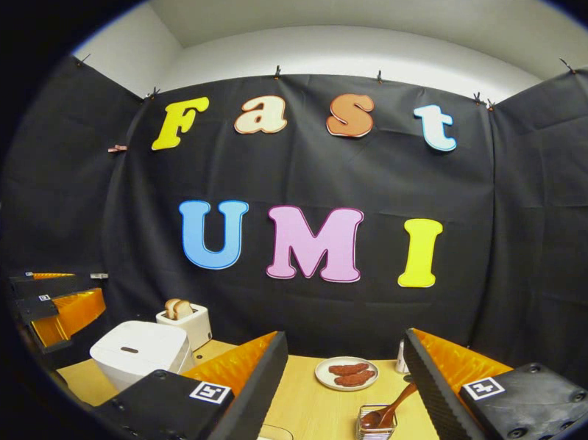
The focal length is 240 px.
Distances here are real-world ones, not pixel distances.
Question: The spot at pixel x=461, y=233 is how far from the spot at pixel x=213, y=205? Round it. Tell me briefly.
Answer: Straight line: 41 inches.

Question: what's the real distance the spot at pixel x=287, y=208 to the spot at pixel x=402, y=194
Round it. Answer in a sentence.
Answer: I'd say 18 inches.

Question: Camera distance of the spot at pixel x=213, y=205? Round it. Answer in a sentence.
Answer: The depth is 37 inches.

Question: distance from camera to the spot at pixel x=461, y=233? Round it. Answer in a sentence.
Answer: That's 31 inches.

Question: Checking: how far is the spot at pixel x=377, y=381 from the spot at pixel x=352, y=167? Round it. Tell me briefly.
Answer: 34 inches

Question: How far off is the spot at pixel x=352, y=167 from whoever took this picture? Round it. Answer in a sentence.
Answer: I'd estimate 35 inches.

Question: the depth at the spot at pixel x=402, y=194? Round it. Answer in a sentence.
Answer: The depth is 33 inches.

